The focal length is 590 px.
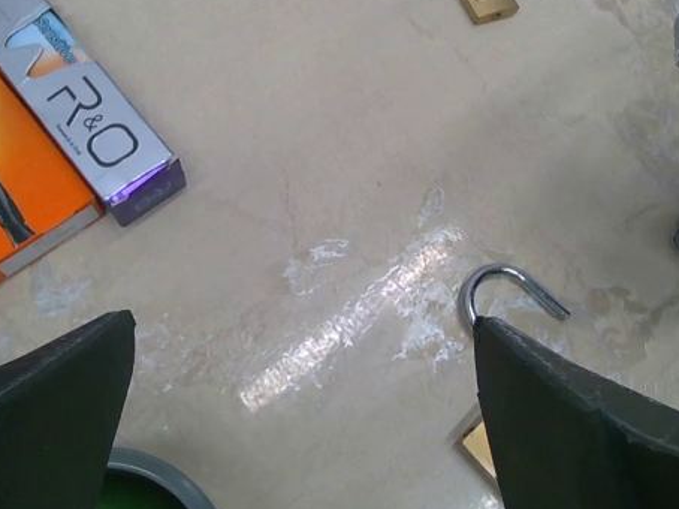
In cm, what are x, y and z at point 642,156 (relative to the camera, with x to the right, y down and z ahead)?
(21.7, -7.0, 41.5)

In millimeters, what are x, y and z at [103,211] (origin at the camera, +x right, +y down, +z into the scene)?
(-141, -26, 347)

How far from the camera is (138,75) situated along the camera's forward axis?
1.265 feet

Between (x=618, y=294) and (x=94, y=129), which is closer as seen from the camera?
(x=94, y=129)

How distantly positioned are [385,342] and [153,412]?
136 mm

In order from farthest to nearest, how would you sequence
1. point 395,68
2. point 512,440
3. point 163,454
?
point 395,68 → point 163,454 → point 512,440

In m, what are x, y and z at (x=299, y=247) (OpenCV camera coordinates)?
(-0.024, -0.004, 0.360)

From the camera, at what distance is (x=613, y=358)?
36.1 cm

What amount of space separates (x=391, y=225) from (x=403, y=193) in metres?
0.024

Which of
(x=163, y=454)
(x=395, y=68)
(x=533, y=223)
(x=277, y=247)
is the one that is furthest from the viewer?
(x=395, y=68)

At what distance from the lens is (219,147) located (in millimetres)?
375

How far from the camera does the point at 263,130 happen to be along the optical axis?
1.259ft

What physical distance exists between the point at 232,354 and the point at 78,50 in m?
0.204

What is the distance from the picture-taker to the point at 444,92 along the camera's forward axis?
1.351 feet

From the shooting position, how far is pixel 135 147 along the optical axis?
323mm

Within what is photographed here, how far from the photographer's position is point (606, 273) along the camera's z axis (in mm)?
380

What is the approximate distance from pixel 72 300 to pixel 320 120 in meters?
0.192

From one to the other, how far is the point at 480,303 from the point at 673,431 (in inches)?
11.33

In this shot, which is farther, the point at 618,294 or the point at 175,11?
the point at 175,11

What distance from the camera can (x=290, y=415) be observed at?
327 millimetres

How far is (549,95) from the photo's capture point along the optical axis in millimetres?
422

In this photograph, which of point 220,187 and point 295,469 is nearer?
point 295,469

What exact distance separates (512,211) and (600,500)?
0.322 meters
